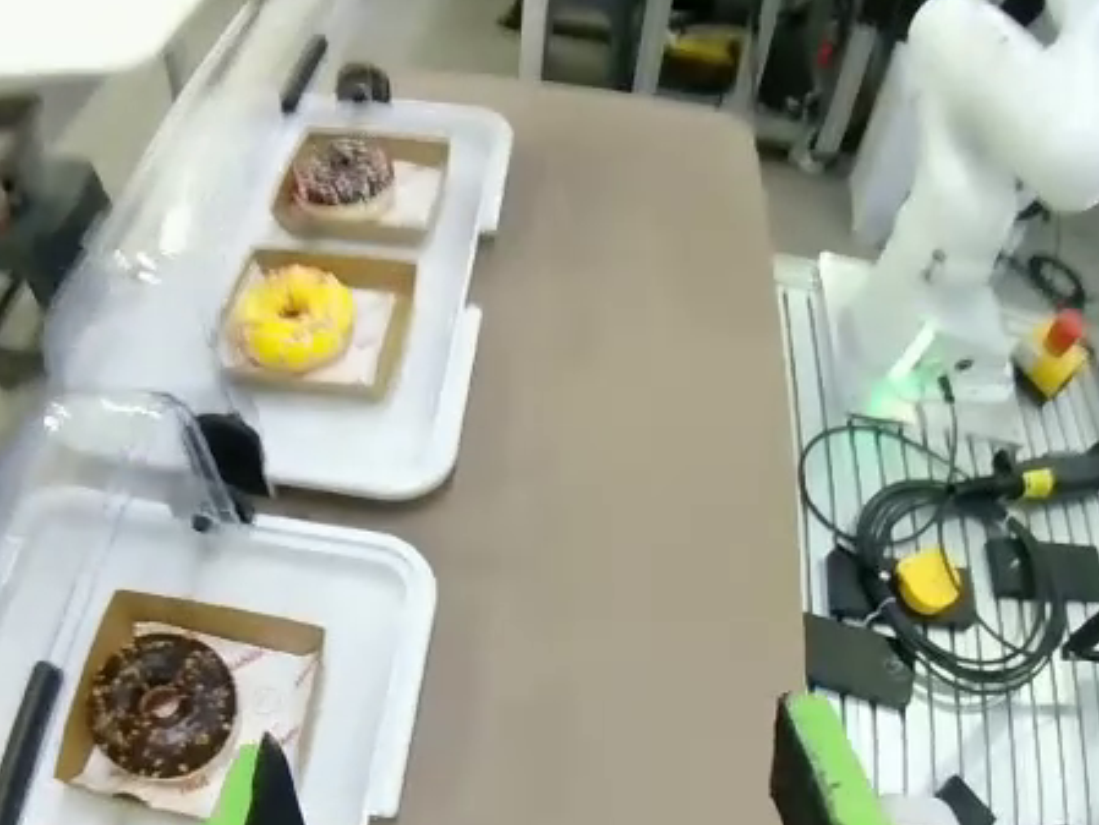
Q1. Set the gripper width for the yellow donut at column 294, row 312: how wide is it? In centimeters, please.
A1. Around 8.9 cm, I'd say.

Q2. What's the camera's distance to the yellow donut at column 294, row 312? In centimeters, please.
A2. About 67.0 cm.

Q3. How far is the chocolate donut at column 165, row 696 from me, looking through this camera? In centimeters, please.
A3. Around 49.5 cm.

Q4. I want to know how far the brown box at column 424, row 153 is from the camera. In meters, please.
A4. Approximately 0.802 m.

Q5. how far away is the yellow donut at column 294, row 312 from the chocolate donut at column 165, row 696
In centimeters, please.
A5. Approximately 31.4 cm.

